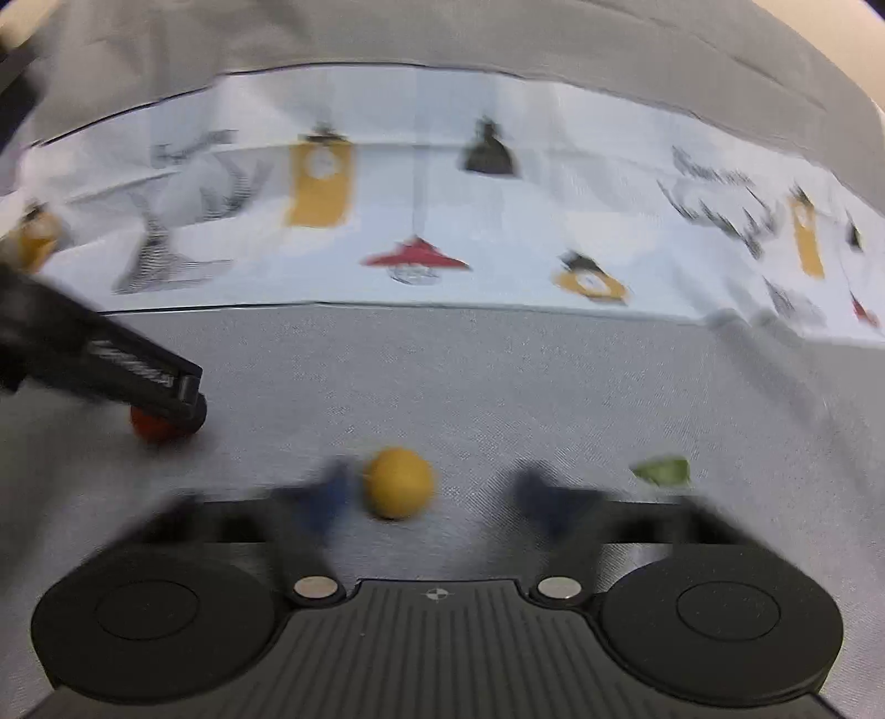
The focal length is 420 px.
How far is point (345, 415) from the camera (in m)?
0.190
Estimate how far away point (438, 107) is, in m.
0.359
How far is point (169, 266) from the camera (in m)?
0.305
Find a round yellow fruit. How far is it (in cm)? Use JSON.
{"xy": [399, 484], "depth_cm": 14.1}
